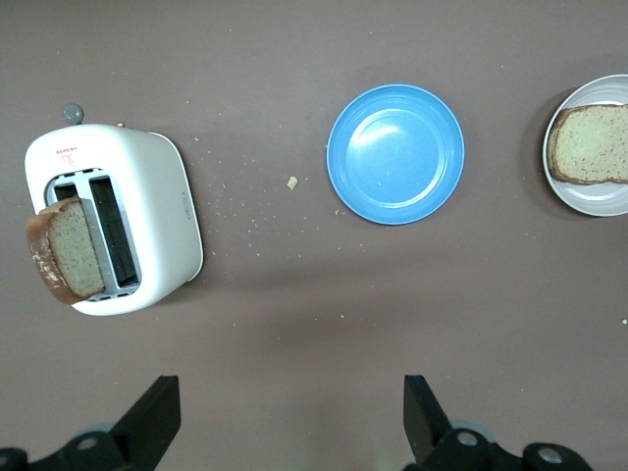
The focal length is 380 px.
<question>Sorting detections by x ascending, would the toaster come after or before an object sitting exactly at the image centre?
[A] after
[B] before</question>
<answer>[B]</answer>
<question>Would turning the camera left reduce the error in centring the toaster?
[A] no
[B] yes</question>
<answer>[B]</answer>
